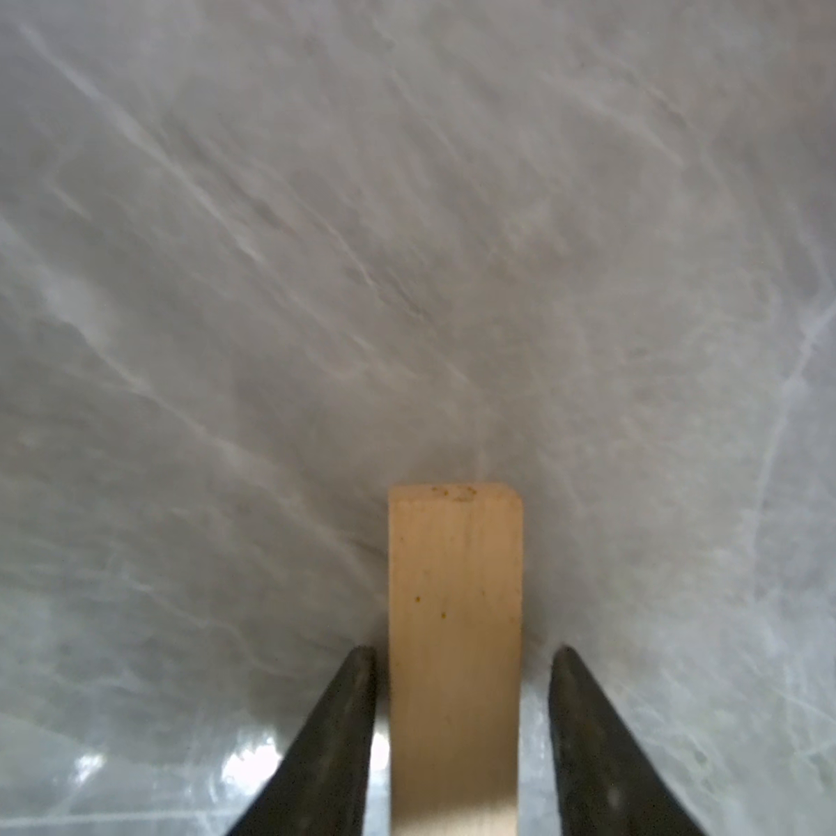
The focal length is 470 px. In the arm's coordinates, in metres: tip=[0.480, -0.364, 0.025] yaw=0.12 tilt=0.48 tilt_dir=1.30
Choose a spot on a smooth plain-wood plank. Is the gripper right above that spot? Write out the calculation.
Smooth plain-wood plank: pixel (456, 527)
Going straight down, the gripper lands at: (460, 677)
Gap right in the image: about -0.002 m
Gap up in the image: about 0.031 m
Image right, in the arm's axes = (cos(yaw), sin(yaw)) = (cos(0.12), sin(0.12)) = (0.993, 0.120)
Image up, in the arm's axes = (-sin(yaw), cos(yaw)) = (-0.120, 0.993)
Move = gap right * image right + gap up * image up = -0.002 * (0.993, 0.120) + 0.031 * (-0.120, 0.993) = (-0.006, 0.031) m
Target = tip + move = (0.480, -0.364) + (-0.006, 0.031) = (0.474, -0.333) m
Length of the move = sqrt((-0.006)^2 + 0.031^2) = 0.032 m
Lined up (within 0.02 m)? 0.032 >= 0.02, so no
